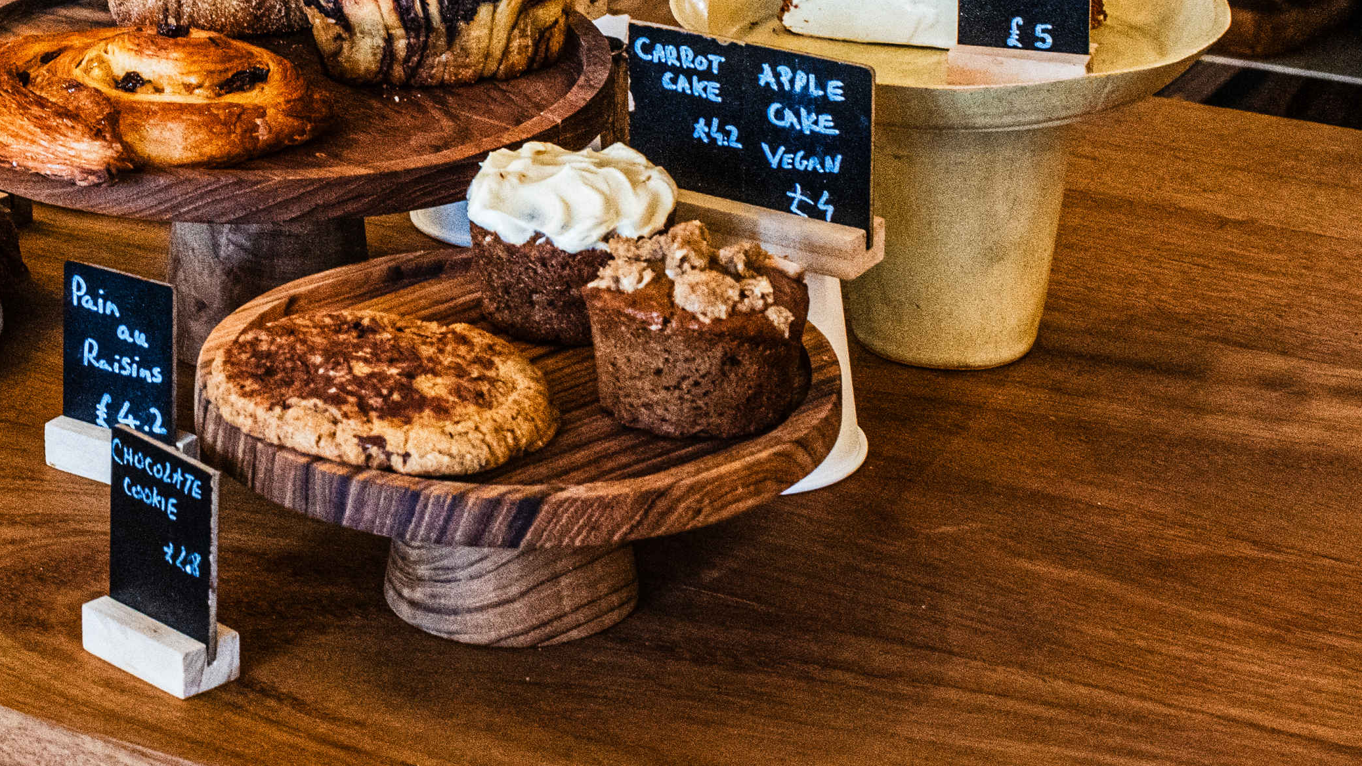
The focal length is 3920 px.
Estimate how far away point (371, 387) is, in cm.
158.1
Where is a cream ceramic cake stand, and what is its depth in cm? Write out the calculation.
Position in the image: (967, 148)
Opposite edges: (684, 27), (1219, 37)
Size in the image = sqrt((1219 - 684)^2 + (37 - 27)^2) = 535 px
Physical size ≈ 24.8 cm
Distance = focal length * physical size / size in the image = 3920 * 24.8 / 535 = 181.7 cm
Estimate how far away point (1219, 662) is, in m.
1.622
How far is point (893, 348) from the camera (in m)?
1.863
